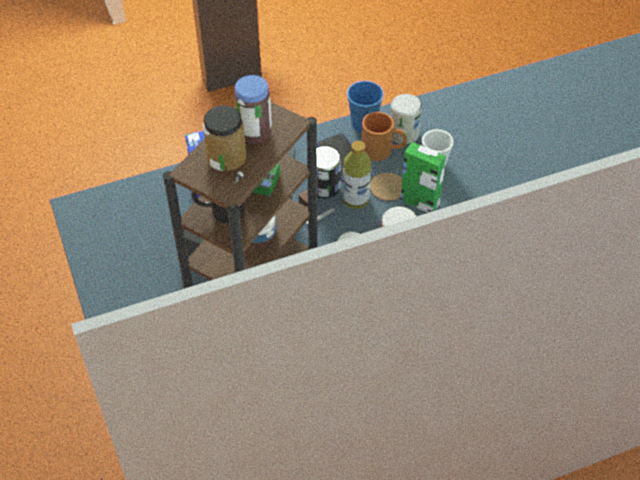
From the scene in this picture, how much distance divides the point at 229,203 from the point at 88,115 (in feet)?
6.511

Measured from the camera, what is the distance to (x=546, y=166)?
2.513m

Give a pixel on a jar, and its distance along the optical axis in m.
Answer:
(224, 138), 1.857 m

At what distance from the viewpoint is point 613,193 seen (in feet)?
5.885

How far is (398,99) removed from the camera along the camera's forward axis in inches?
98.48

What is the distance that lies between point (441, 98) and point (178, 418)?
1.226 m

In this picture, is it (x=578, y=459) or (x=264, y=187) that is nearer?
(x=264, y=187)

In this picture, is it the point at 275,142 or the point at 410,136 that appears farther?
the point at 410,136

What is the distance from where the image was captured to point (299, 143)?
8.406 feet

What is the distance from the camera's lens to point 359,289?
172.0 cm

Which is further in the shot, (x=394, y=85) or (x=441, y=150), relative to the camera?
(x=394, y=85)

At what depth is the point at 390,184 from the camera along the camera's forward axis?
8.112 ft

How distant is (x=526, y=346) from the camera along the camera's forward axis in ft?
6.989

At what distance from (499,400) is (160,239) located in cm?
85.8

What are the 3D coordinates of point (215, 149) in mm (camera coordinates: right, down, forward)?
(-193, -167, 1881)

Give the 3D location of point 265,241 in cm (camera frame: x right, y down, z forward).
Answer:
(-11.6, 0.3, 217.8)

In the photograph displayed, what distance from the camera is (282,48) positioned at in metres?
3.927

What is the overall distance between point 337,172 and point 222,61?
143.9 cm
